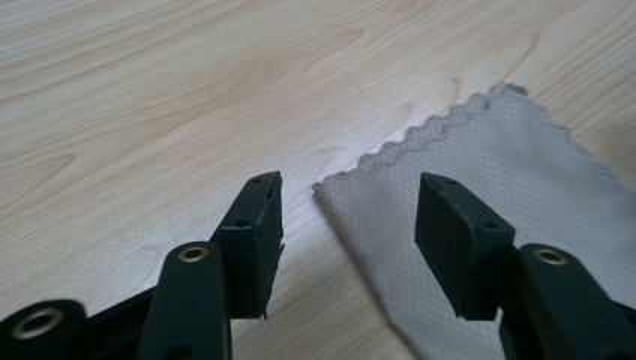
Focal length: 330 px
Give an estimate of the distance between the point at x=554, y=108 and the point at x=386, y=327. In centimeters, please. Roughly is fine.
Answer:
14 cm.
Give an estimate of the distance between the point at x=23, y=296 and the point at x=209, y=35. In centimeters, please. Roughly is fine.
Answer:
15 cm.
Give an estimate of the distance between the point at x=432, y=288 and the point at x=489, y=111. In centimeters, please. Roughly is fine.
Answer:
10 cm.
